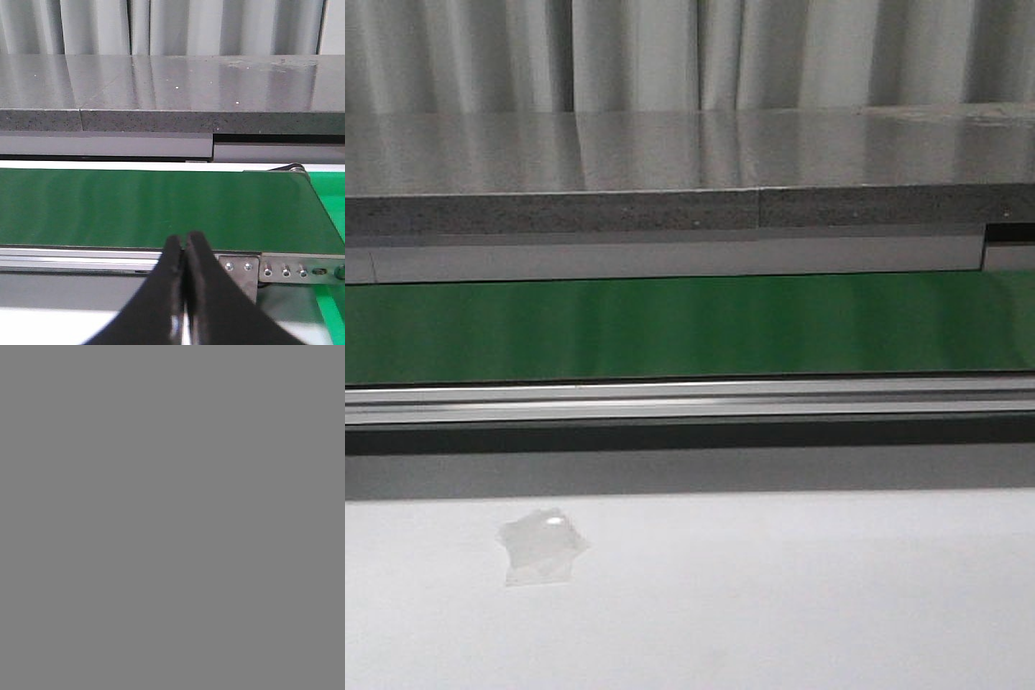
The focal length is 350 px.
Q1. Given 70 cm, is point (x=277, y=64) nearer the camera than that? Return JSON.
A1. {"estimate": false}

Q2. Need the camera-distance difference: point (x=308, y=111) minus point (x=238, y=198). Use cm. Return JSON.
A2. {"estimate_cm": 19.1}

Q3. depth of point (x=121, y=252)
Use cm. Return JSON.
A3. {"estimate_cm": 30.6}

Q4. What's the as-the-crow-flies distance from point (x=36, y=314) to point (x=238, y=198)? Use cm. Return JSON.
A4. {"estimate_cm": 22.5}

